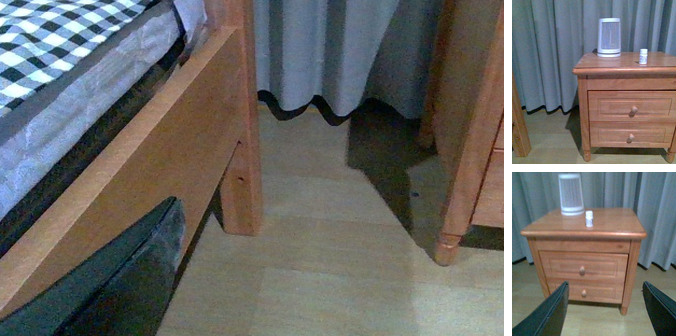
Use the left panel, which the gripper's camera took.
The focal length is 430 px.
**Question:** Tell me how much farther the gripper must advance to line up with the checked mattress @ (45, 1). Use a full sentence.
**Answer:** The forward distance from the fingertips along the tool axis to the checked mattress @ (45, 1) is 9.5 in.

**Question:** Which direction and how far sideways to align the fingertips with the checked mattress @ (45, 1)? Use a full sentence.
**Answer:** The lateral move that lines the hand up with the checked mattress @ (45, 1) is 8.2 in left.

